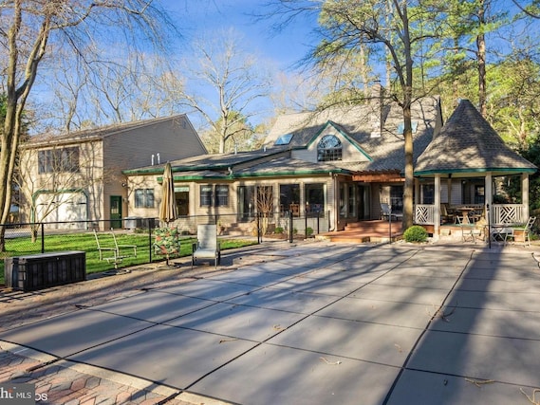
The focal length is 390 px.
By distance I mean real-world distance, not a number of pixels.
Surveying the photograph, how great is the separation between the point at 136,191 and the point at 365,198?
45.1 feet

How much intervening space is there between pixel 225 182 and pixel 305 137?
677cm

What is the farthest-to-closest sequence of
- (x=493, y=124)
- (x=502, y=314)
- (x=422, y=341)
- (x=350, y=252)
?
(x=493, y=124), (x=350, y=252), (x=502, y=314), (x=422, y=341)

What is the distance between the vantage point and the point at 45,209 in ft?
82.5

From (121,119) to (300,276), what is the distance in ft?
116

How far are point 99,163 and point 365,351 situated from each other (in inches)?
871

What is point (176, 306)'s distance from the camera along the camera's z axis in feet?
20.9

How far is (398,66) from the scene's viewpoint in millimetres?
16579

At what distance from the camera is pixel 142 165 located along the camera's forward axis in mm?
25478

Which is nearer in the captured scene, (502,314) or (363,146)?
(502,314)

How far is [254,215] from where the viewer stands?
20695 mm

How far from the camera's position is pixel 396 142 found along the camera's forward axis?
23.0m

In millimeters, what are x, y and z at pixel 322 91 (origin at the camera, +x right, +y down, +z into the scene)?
(2419, -5143, 18105)

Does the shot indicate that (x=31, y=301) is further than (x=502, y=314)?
Yes

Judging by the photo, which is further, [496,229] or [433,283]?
[496,229]

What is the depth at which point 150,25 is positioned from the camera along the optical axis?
9.26 metres

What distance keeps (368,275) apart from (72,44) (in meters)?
9.44

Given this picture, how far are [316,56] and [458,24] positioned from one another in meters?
12.0

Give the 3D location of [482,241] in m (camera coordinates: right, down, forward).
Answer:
(8.15, 1.49, 14.92)

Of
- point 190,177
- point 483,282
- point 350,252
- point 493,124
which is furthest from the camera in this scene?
point 493,124

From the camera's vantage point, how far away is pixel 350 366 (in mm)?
4001

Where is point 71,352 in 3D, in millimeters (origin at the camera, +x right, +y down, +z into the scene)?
(-2257, 1707, 4472)

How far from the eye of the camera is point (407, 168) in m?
16.4
